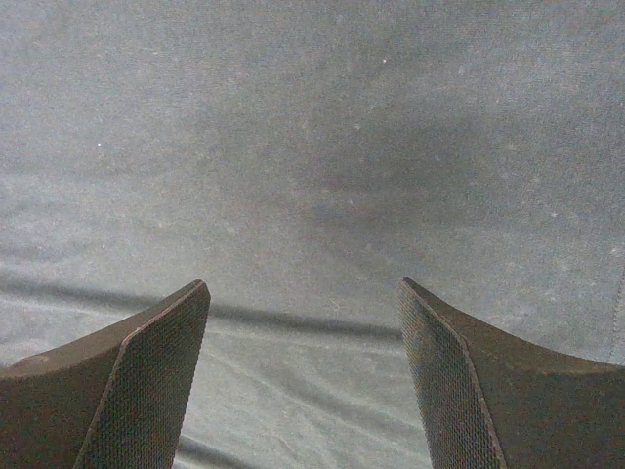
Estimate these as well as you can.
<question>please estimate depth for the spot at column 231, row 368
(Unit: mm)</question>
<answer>Around 275 mm.</answer>
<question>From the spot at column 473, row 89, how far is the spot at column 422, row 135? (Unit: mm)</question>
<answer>Around 25 mm.</answer>
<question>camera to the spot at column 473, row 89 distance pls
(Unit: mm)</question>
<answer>Around 148 mm.</answer>
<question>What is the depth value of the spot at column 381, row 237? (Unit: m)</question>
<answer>Around 0.190 m.</answer>
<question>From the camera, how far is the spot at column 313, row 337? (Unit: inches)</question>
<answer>Around 9.3 in.</answer>
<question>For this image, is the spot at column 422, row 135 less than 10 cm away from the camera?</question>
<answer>No.</answer>
